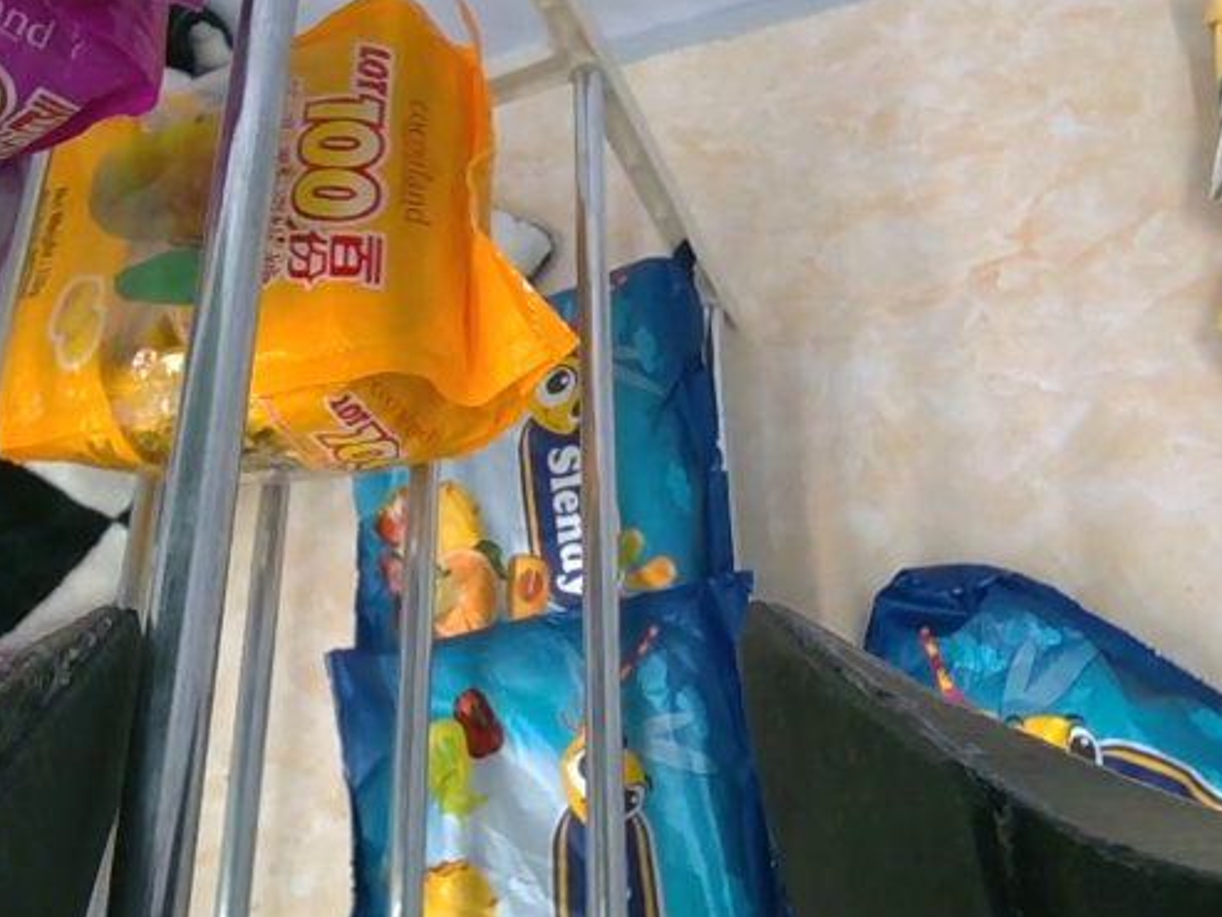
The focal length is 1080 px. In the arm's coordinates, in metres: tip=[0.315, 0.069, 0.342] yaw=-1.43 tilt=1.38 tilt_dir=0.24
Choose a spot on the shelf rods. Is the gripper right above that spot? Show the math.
Shelf rods: pixel (216, 372)
Where the gripper would land: (833, 891)
Offset right in the picture ≈ -0.025 m
Offset up in the picture ≈ 0.034 m
Picture right, in the arm's axes = (cos(yaw), sin(yaw)) = (cos(-1.43), sin(-1.43)) = (0.140, -0.990)
Picture up, in the arm's axes = (-sin(yaw), cos(yaw)) = (0.990, 0.140)
Move = offset right × picture right + offset up × picture up = -0.025 × (0.140, -0.990) + 0.034 × (0.990, 0.140) = (0.030, 0.030) m
New position = tip + move = (0.315, 0.069) + (0.030, 0.030) = (0.345, 0.099) m
Distance to move = √(0.030² + 0.030²) = 0.042 m
Lined up (within 0.02 m)? 0.042 ≥ 0.02, so no
